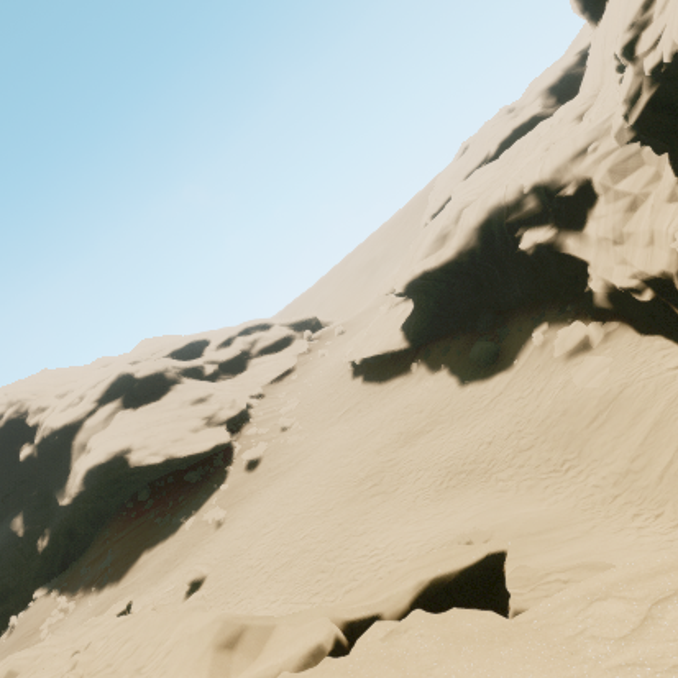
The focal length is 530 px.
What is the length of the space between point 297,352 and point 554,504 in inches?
1580

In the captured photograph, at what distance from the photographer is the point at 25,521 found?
4394 cm

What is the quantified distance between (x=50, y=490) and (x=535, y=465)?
4285 cm

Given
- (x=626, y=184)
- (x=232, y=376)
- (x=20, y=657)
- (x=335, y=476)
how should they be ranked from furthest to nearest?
(x=232, y=376) → (x=335, y=476) → (x=626, y=184) → (x=20, y=657)

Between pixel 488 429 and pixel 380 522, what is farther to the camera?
pixel 488 429

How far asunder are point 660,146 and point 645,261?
3712mm

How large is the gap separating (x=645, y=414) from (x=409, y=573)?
1223 centimetres

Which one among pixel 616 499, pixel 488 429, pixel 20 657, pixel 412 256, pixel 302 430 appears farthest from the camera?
pixel 302 430

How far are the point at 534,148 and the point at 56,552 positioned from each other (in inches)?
1849

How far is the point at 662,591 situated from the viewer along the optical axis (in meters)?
4.31

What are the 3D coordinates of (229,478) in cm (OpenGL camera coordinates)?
(-821, -1032, -3748)

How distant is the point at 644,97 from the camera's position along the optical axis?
17.2 m

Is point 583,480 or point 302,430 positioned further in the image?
point 302,430

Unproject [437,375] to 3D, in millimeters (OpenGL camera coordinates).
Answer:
(5733, -2270, -32758)

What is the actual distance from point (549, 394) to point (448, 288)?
11.9 metres

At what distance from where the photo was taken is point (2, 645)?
121 feet

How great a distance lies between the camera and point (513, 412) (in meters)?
24.4

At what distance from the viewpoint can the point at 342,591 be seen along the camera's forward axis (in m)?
18.7

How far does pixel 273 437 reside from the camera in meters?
40.2

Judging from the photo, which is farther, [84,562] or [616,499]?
[84,562]

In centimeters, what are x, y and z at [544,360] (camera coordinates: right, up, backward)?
(915, -105, -2540)

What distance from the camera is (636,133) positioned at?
60.1 feet

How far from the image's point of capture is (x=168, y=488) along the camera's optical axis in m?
40.4
